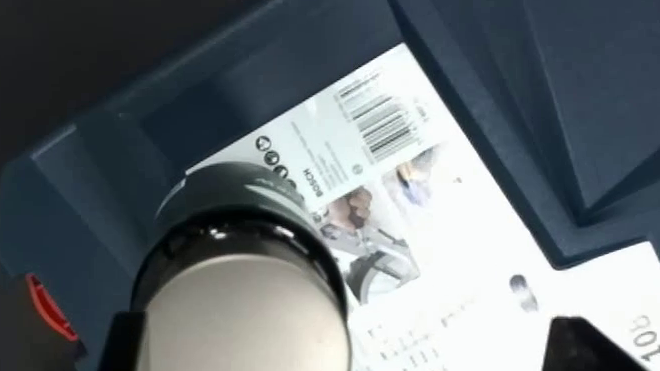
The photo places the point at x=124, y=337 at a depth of 13.3 cm.
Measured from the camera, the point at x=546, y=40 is 28.2 cm away.
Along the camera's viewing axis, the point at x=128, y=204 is 28.5 cm out.
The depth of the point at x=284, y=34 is 27.5 cm.
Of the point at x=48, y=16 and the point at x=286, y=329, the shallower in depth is the point at x=286, y=329.
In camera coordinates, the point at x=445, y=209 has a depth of 29.5 cm.
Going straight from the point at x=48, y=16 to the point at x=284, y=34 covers 14.5 cm.
